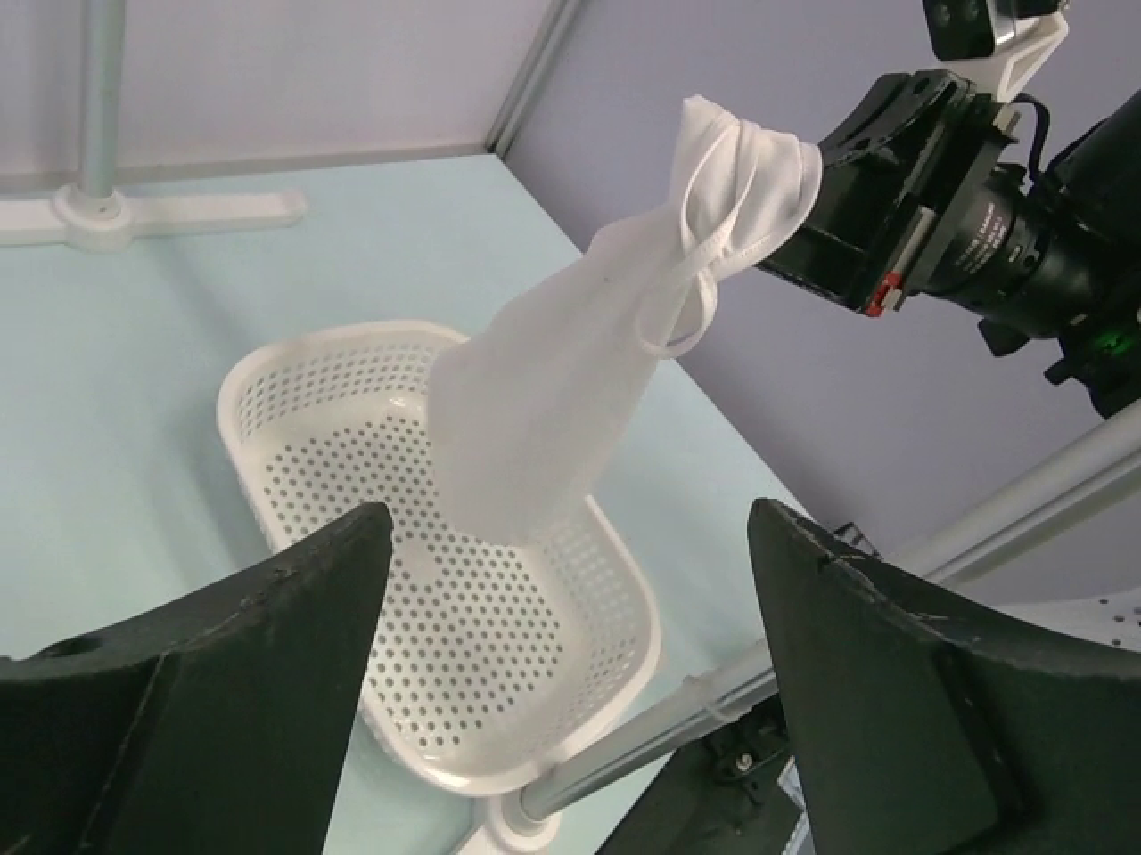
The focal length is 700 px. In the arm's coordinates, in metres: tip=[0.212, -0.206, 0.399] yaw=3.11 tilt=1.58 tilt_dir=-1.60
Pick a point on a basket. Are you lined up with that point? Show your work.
Basket: at (512, 651)
Where the gripper would land if lowered straight down: (267, 835)
Gap right in the image ≈ 0.153 m
Gap up in the image ≈ 0.144 m
Image right, in the arm's axes = (cos(yaw), sin(yaw)) = (cos(3.11), sin(3.11)) = (-1.000, 0.032)
Image up, in the arm's axes = (-sin(yaw), cos(yaw)) = (-0.032, -1.000)
Move = gap right × image right + gap up × image up = 0.153 × (-1.000, 0.032) + 0.144 × (-0.032, -1.000) = (-0.158, -0.139) m
New position = tip + move = (0.212, -0.206) + (-0.158, -0.139) = (0.054, -0.345) m
Length of the move = √((-0.158)² + (-0.139)²) = 0.210 m
Lined up (within 0.02 m)? 0.210 ≥ 0.02, so no
